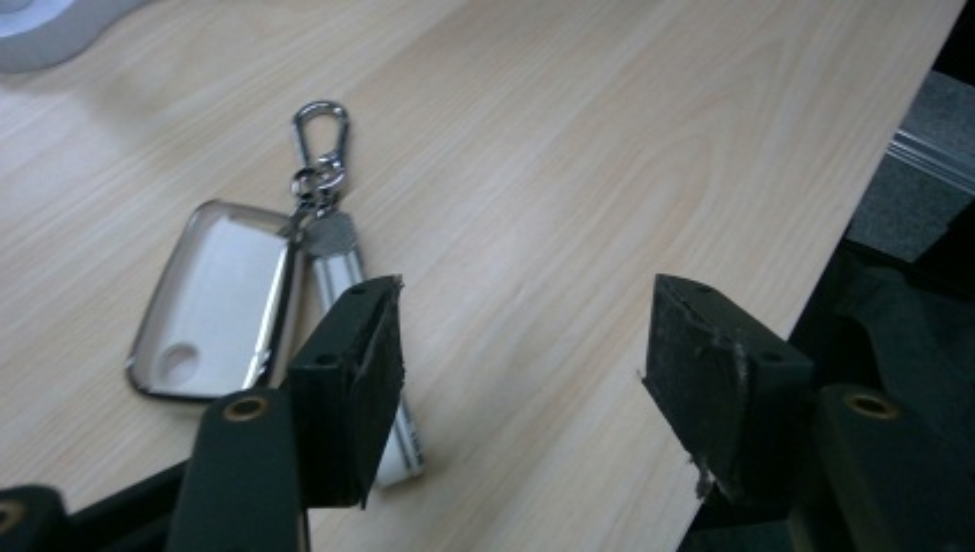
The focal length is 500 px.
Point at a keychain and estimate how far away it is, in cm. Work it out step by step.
Position in the image: (217, 323)
Edges: (157, 396), (344, 162)
Apparent size = sqrt((344 - 157)**2 + (396 - 162)**2) = 300 px
Actual size ~ 9.8 cm
Depth = focal length * actual size / apparent size = 500 * 9.8 / 300 = 16.3 cm
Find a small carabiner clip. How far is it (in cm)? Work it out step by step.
Position in the image: (327, 166)
Edges: (297, 148), (343, 148)
Apparent size = 343 - 297 = 46 px
Actual size ~ 1.8 cm
Depth = focal length * actual size / apparent size = 500 * 1.8 / 46 = 19.6 cm
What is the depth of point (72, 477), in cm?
13.9
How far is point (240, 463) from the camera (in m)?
0.060
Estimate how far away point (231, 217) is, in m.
0.165
